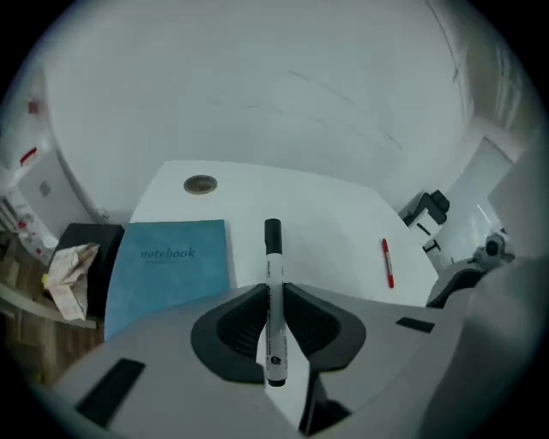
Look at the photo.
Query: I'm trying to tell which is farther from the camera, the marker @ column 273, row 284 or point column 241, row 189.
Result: Of the pair the marker @ column 273, row 284 and point column 241, row 189, the one farther out is point column 241, row 189.
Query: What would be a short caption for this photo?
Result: Gripper holding a marker above a desk
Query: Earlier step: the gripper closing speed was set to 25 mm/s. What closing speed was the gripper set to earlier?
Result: 25 mm/s
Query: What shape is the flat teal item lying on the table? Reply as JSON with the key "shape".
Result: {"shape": "rectangle"}
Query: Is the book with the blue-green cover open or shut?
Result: It is shut.
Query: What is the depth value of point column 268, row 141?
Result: Point column 268, row 141 lies at roughly 49.4cm from the camera.
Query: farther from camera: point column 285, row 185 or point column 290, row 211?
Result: Between point column 285, row 185 and point column 290, row 211, the more distant from the lens is point column 285, row 185.
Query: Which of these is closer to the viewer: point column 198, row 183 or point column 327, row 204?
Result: For point column 198, row 183 versus point column 327, row 204, closer to the camera is point column 198, row 183.
